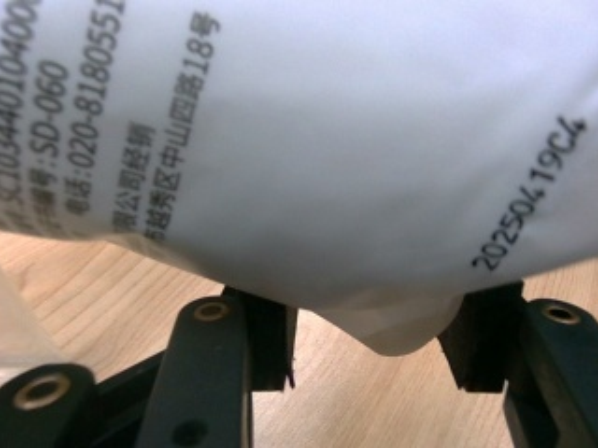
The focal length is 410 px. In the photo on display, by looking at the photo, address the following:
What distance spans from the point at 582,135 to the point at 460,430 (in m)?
0.128

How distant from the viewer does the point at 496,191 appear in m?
0.051

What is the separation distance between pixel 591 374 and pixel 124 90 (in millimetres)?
71

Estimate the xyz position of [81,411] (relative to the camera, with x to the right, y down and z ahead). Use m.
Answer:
(-0.029, 0.025, 0.055)

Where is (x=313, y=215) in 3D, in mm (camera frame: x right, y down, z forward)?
(2, -1, 51)

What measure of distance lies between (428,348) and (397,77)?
0.146 metres

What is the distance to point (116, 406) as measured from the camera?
0.062 metres

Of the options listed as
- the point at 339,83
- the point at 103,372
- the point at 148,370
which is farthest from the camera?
the point at 103,372

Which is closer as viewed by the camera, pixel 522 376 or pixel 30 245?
pixel 522 376

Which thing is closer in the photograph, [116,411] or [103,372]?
[116,411]

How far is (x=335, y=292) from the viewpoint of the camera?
6.1 cm

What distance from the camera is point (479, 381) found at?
0.079 metres

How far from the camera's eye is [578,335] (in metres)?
0.063

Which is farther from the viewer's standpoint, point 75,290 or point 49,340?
point 75,290

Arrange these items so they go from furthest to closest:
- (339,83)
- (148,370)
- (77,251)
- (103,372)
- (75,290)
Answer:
(77,251), (75,290), (103,372), (148,370), (339,83)

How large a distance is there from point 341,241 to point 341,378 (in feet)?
0.392

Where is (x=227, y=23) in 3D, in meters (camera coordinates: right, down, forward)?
(-0.008, -0.021, 0.044)

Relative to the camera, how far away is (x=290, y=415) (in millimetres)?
147

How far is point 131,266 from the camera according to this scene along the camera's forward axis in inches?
8.10

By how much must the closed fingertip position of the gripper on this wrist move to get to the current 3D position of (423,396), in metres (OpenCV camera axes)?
(0.031, 0.058, 0.039)

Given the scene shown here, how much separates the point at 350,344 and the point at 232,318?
111 millimetres

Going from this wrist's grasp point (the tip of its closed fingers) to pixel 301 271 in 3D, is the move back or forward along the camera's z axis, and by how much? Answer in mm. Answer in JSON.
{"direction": "back", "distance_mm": 55}

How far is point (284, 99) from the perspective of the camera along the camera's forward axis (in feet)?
0.149

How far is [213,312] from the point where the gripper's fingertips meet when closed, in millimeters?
52

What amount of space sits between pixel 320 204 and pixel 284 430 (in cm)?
12.0

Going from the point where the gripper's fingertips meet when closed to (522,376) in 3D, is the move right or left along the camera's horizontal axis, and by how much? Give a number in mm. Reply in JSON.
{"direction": "right", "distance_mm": 24}

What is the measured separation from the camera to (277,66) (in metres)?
0.045
